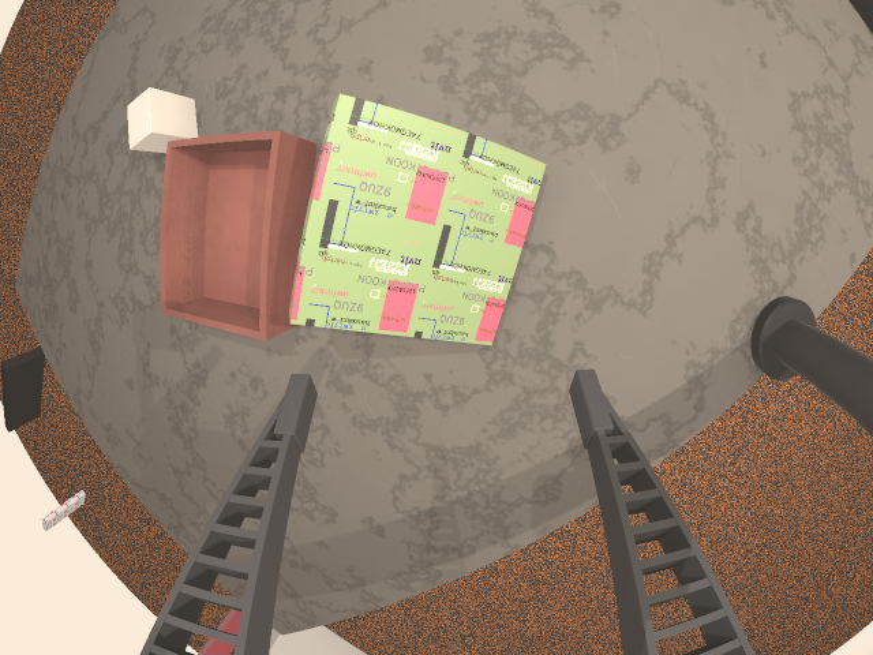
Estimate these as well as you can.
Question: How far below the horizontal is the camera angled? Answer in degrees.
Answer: 71 degrees

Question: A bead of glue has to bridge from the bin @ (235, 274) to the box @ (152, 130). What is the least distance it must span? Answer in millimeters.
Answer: 24 mm

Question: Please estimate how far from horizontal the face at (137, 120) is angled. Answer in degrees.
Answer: 0 degrees

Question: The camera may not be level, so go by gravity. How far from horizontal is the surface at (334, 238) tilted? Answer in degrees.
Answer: 34 degrees

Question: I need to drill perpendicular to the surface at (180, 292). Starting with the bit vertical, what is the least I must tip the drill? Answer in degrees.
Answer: 90 degrees

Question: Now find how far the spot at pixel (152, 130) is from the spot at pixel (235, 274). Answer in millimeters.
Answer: 201 mm

